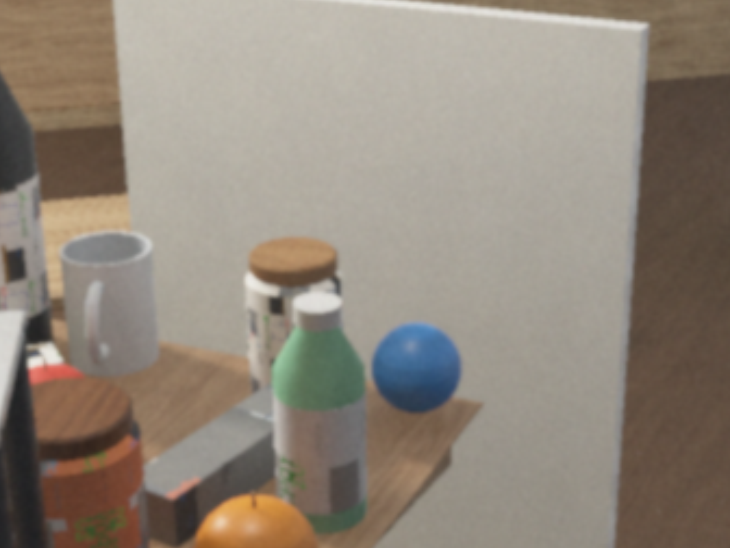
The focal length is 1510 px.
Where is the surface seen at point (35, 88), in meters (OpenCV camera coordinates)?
(-0.557, -0.315, 2.526)

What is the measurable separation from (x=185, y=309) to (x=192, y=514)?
696 mm

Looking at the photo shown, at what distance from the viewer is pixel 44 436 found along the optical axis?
82.0 centimetres

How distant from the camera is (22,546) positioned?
30.22 inches

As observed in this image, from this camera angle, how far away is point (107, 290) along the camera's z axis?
115.0 cm

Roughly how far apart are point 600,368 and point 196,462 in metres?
0.552

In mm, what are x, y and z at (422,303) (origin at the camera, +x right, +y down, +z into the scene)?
(56, 29, 1490)

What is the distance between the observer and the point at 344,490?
37.85 inches

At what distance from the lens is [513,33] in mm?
1343

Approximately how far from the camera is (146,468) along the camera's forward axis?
97.2cm

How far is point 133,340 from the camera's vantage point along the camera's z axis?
1.174 metres

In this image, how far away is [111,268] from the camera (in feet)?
3.754
